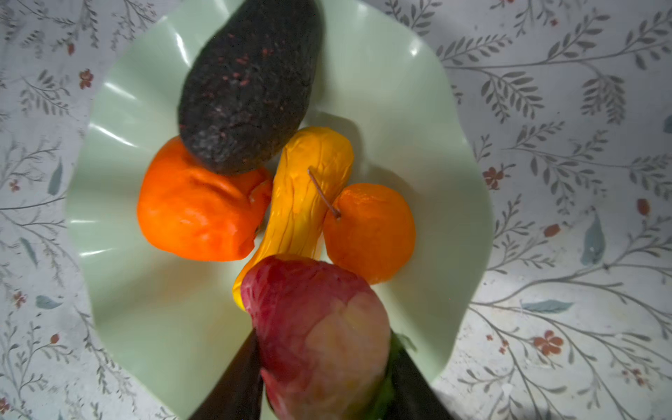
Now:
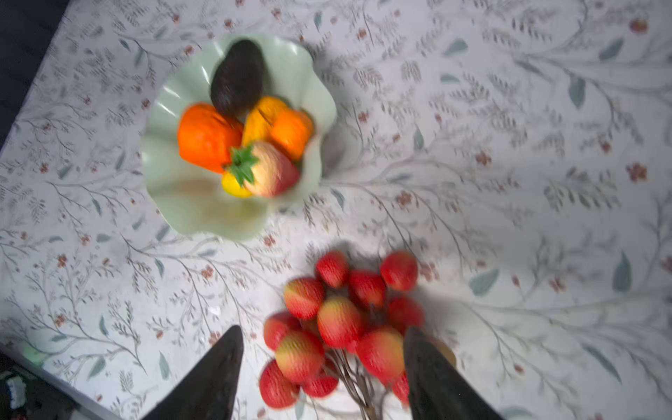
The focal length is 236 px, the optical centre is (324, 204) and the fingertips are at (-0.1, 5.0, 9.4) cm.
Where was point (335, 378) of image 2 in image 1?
out of view
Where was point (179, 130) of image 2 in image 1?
[140, 199]
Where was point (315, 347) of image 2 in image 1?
out of view
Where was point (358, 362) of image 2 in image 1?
out of view
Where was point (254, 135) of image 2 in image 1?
[296, 219]
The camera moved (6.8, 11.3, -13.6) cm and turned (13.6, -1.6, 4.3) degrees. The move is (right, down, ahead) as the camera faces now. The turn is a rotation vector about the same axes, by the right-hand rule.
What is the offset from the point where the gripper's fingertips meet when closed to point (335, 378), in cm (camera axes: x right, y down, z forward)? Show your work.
Same point in image 1: out of view, so can't triangulate
Estimated depth ≈ 21.4 cm
Right of the camera ≈ 1.0 cm
Down from the camera ≈ 14.8 cm
From the fingertips = (right, down, depth) − fingertips = (1.0, 14.8, 21.4) − (-0.1, 5.0, 9.4) = (1.1, 9.8, 12.0) cm
If I closed now, would that point be between the fingertips? no
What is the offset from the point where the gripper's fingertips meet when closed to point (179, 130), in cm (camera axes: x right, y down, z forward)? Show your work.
Same point in image 1: (140, 199)
Lens distortion: small
With the camera's turn undone = (140, 199) rotated by (-13.6, 1.6, -4.3) degrees = (147, 269)
Parallax in y = 269 − 130 = 139 px
Pixels from centre = 269 − 204 = 65 px
Depth = (focal length × move down − pixels from centre × move ahead) / parallax = (236 × 11.3 − 65 × (-13.6)) / 139 = (2666.8 − (-884)) / 139 = 3550.8 / 139 = 25.5 cm
Right of the camera ≈ -15.7 cm
Down from the camera ≈ -7.6 cm
From the fingertips = (right, down, depth) − fingertips = (-15.7, -7.6, 25.5) − (-0.1, 5.0, 9.4) = (-15.6, -12.6, 16.1) cm
If I closed now, would that point be between the fingertips? no
